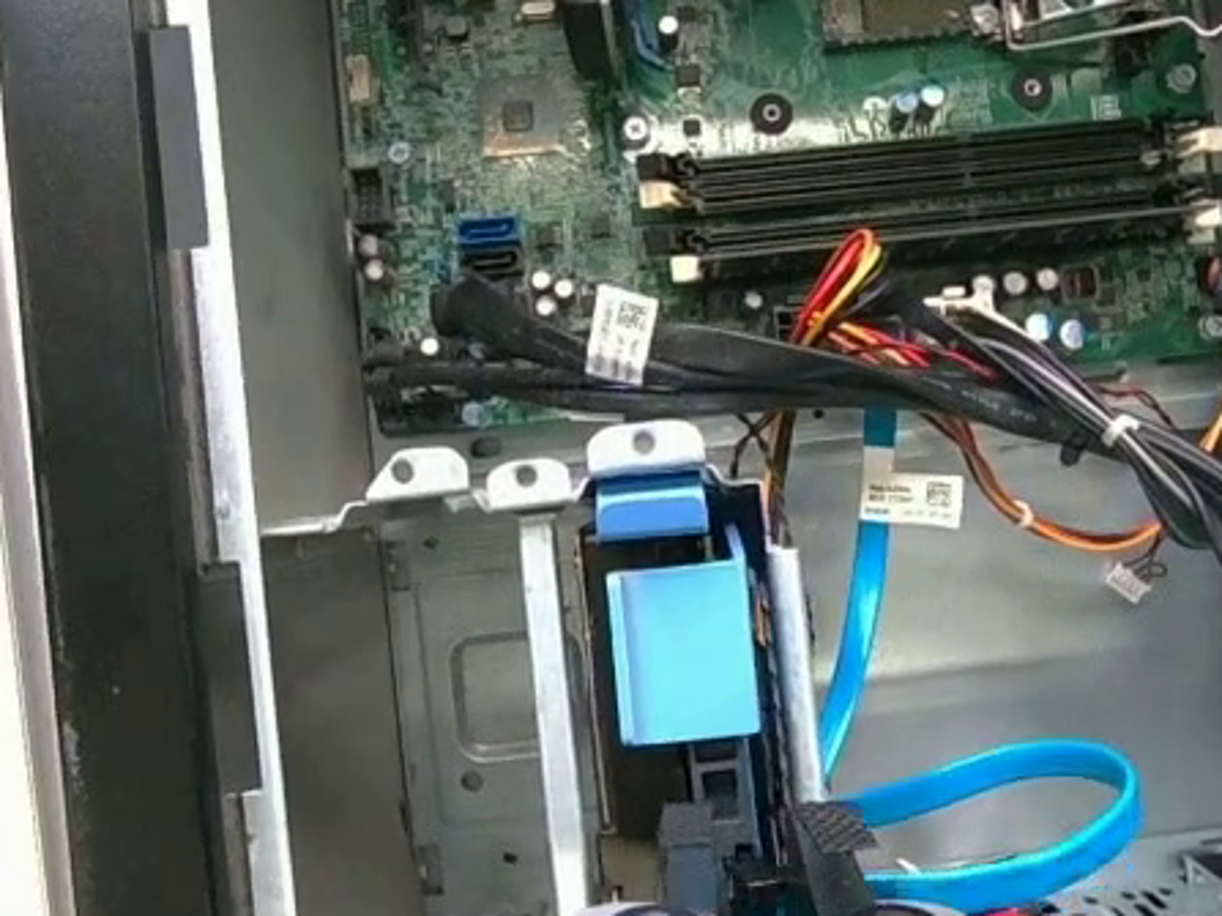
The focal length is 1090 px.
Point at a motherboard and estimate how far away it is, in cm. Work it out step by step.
Position in the image: (673, 36)
Endpoints: (340, 68), (1201, 68)
Size in pixels = 1201 - 340 = 861 px
Actual size ~ 24.3 cm
Distance = focal length * actual size / size in pixels = 1090 * 24.3 / 861 = 30.8 cm
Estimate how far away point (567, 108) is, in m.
0.304
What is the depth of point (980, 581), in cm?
31.9
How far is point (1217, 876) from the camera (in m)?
0.304
